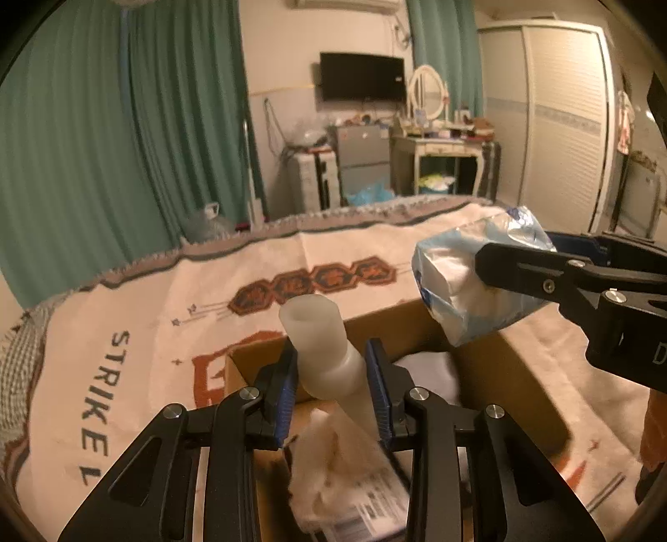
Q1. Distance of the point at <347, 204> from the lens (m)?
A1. 1.65

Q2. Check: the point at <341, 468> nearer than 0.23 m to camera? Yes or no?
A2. yes

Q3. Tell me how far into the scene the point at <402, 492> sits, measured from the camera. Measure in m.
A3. 0.13

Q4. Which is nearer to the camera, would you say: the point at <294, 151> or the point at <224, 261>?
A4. point at <224, 261>

